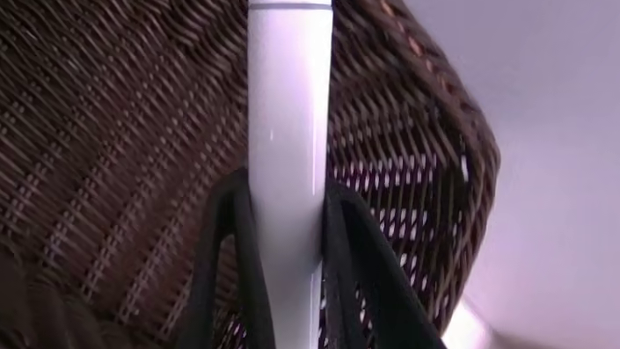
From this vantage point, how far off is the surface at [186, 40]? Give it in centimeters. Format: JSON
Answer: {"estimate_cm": 28.1}
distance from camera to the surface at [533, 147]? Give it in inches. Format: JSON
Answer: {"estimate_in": 10.9}
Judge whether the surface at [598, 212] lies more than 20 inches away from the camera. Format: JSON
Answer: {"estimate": false}
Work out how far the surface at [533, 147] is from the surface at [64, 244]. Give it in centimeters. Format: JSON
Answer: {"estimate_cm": 21.6}
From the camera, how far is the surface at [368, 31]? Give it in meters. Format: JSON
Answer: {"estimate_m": 0.241}
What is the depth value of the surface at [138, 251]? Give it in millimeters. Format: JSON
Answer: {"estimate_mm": 256}
